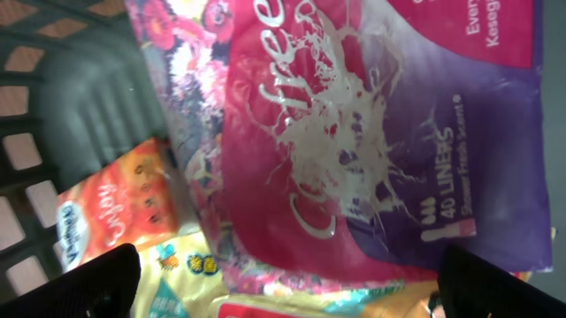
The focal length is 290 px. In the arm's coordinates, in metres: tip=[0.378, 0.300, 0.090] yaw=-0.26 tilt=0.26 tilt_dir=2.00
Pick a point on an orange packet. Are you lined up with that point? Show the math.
Orange packet: pixel (115, 208)
Going straight down, the gripper lands at: (285, 245)
Error right in the picture ≈ -0.097 m
Error up in the picture ≈ -0.008 m (measured in the arm's xy plane; from this camera angle, the point appears above the landing spot)
Picture right, in the arm's axes = (cos(yaw), sin(yaw)) = (cos(-0.26), sin(-0.26)) = (0.966, -0.257)
Picture up, in the arm's axes = (-sin(yaw), cos(yaw)) = (0.257, 0.966)
Move = error right · picture right + error up · picture up = -0.097 · (0.966, -0.257) + (-0.008) · (0.257, 0.966) = (-0.096, 0.017) m
Goal = tip + move = (0.378, 0.300) + (-0.096, 0.017) = (0.282, 0.317) m
Distance to move = √((-0.096)² + 0.017²) = 0.097 m
Lined up (within 0.02 m)? 0.097 ≥ 0.02, so no
